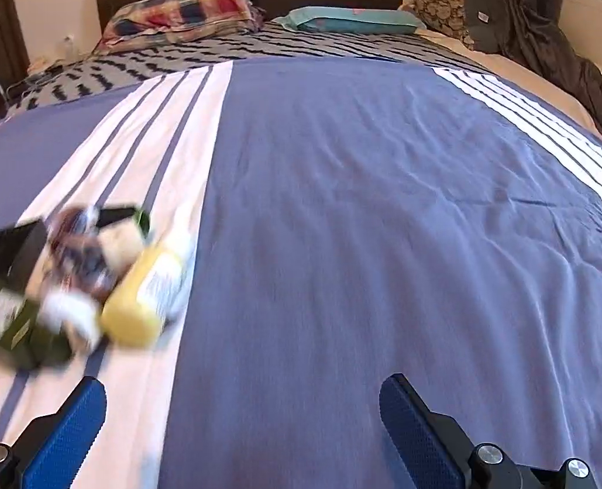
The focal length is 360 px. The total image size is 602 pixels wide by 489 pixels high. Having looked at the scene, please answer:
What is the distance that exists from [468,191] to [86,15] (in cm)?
197.0

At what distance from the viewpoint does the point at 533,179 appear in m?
0.334

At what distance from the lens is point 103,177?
325 mm

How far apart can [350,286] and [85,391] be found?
0.474 feet

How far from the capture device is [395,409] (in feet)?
0.325

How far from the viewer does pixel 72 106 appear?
1.991ft

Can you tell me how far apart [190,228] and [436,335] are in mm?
174

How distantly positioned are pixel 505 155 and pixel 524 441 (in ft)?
1.150

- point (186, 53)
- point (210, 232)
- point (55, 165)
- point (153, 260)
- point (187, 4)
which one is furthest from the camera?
point (187, 4)

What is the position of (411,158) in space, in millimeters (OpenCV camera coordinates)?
(110, -84, 336)

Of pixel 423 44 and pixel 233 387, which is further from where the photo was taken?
pixel 423 44

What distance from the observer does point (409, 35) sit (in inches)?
48.68

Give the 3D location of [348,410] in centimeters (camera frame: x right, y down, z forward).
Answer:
(2.2, 6.8, 13.9)

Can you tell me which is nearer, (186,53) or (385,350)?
(385,350)

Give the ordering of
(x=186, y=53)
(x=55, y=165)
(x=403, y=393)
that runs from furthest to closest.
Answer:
(x=186, y=53)
(x=55, y=165)
(x=403, y=393)

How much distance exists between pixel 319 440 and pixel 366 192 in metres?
0.193

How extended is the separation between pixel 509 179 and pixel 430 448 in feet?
1.091

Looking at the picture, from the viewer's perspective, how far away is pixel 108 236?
0.632ft

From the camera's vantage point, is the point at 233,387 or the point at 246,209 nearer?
the point at 233,387

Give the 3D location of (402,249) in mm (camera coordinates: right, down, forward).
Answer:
(63, 2, 219)

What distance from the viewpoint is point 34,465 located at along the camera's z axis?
0.164ft

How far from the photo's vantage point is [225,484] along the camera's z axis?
113 mm

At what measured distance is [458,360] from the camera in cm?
15.5
